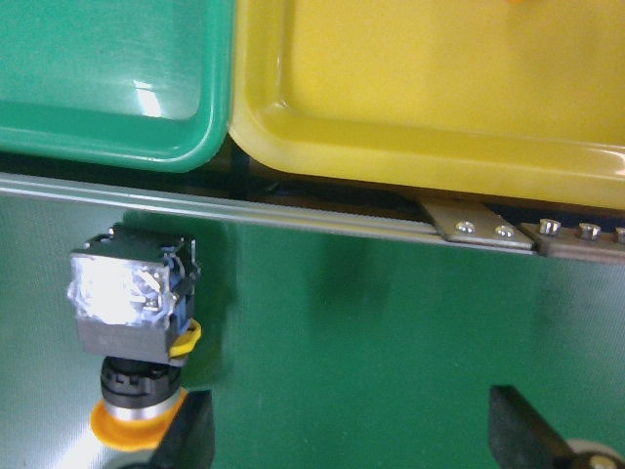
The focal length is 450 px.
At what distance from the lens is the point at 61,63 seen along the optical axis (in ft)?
0.719

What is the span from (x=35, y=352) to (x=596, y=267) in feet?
0.966

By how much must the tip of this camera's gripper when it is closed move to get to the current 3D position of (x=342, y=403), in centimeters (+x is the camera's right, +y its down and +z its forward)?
(0.4, 3.5, 9.0)

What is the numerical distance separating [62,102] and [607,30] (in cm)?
25.7

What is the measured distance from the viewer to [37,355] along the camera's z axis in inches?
9.71

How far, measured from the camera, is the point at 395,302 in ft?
0.757

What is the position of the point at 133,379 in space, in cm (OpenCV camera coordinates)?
(-8.3, 6.6, 20.7)

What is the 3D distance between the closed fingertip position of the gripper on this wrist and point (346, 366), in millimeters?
84

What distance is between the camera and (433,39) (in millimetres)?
206

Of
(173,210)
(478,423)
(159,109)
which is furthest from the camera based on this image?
(478,423)

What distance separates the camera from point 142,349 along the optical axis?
199 mm

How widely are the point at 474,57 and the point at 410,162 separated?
60 mm

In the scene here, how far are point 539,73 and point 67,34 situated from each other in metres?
0.221

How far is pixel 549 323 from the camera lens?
9.05 inches

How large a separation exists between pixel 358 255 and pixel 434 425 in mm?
108

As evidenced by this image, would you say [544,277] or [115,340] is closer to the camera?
[115,340]

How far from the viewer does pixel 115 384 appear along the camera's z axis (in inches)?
8.16

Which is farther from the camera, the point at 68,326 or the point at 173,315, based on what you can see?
the point at 68,326

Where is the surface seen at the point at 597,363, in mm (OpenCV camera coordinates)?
(147, 67, 235)

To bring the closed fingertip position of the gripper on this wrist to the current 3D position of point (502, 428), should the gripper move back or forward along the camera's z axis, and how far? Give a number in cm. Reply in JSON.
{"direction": "back", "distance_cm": 2.6}

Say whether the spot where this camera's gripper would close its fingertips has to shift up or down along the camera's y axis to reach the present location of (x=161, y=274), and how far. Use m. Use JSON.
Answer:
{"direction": "up", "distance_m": 0.041}

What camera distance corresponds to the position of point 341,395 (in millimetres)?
248

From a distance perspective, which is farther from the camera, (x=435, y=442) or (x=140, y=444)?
(x=435, y=442)

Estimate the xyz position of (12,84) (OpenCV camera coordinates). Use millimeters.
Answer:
(-150, -75, 224)

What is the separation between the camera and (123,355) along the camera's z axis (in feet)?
0.658

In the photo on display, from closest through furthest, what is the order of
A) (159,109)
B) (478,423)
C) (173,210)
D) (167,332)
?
1. (173,210)
2. (167,332)
3. (159,109)
4. (478,423)
